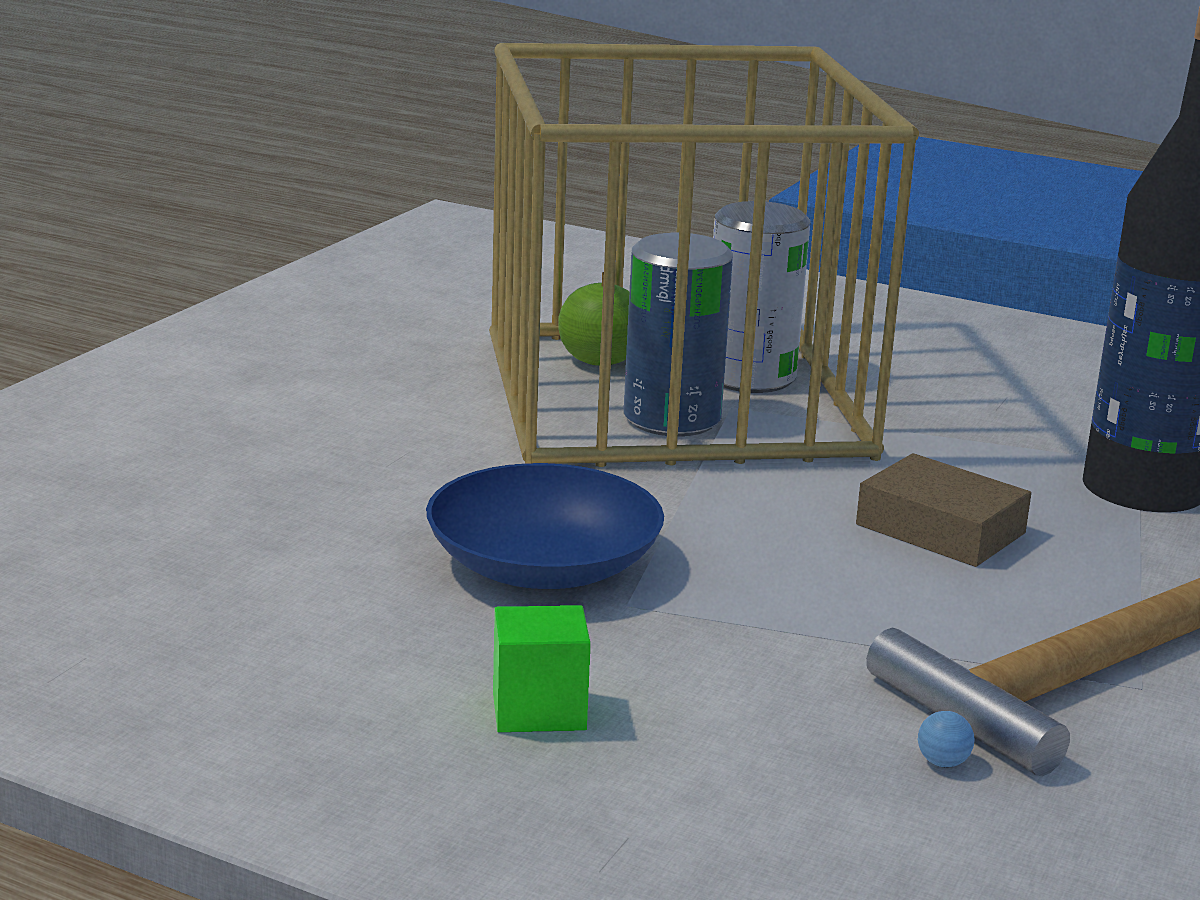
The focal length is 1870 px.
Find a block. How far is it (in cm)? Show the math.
Position in the image: (541, 668)
Edge pixels: (540, 606), (542, 731)
Size in pixels = √((542 − 540)² + (731 − 606)²) = 125 px
True size ≈ 6.0 cm
Distance from the camera = focal length × true size ÷ size in pixels = 1870 × 6.0 ÷ 125 = 89.8 cm
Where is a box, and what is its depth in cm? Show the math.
Position in the image: (943, 509)
Edge pixels: (861, 483), (1021, 534)
Size in pixels = √((1021 − 861)² + (534 − 483)²) = 168 px
True size ≈ 9.9 cm
Distance from the camera = focal length × true size ÷ size in pixels = 1870 × 9.9 ÷ 168 = 110.2 cm
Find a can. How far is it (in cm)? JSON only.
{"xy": [772, 293], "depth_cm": 128.0}
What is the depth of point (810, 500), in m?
1.153
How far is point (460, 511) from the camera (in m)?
1.078
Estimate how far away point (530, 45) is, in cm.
130.4
